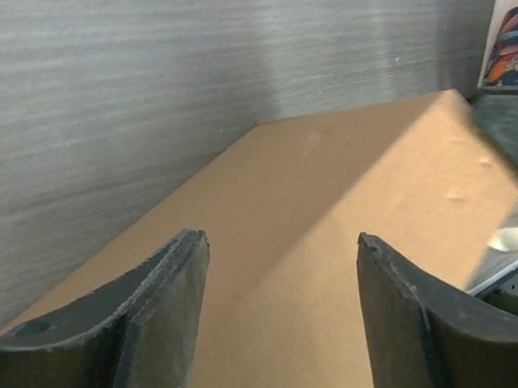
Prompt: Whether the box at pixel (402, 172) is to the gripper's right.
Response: yes

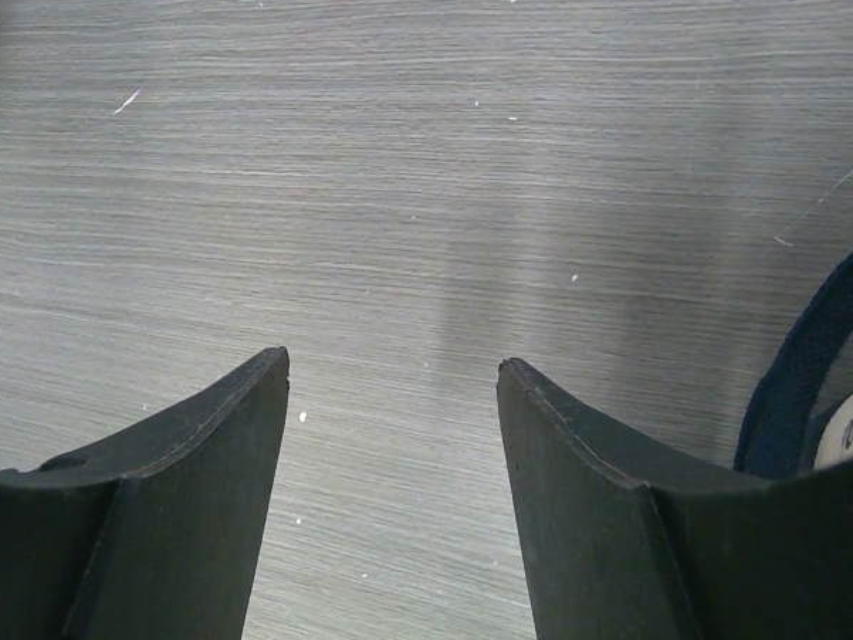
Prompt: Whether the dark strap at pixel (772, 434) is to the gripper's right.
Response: yes

